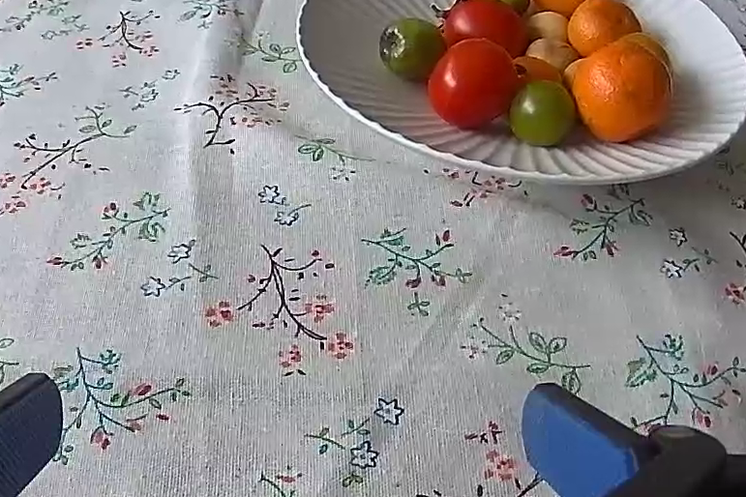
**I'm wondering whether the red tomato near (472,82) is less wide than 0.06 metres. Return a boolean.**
True

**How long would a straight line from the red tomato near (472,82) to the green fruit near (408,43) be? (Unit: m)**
0.040 metres

